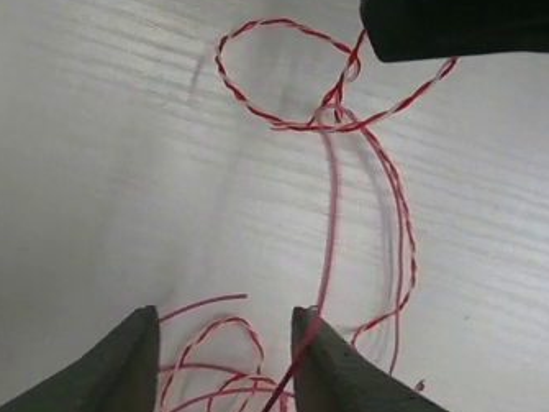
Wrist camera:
> How far into the scene is the point at (x=377, y=274), counting from the camera?
21.4 centimetres
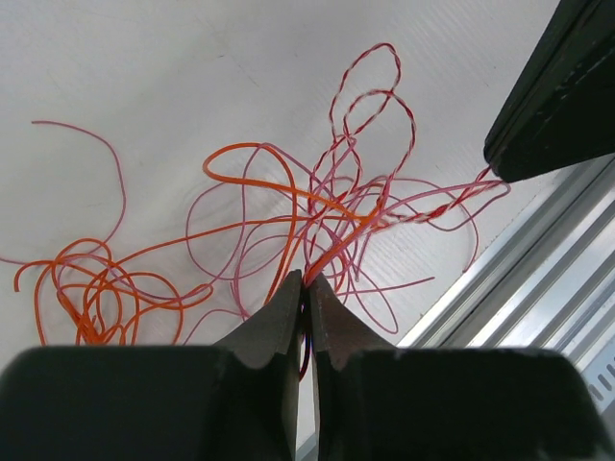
> How far into the scene is the point at (x=309, y=83), counting from the camera?
25.0 centimetres
